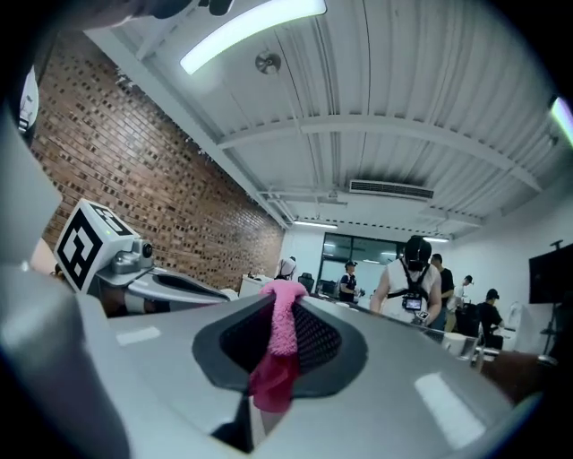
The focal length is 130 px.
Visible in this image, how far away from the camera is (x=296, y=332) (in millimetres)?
80
